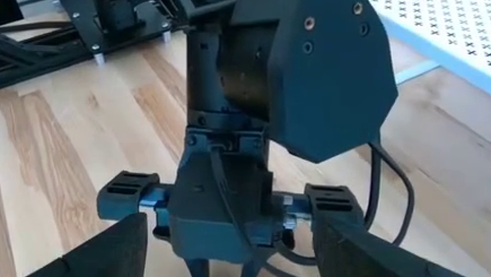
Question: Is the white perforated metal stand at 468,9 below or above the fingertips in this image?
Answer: The white perforated metal stand at 468,9 appears above the fingertips in the image.

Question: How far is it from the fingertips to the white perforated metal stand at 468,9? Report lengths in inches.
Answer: 12.9 inches in a straight line.

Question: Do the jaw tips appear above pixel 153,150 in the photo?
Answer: No.

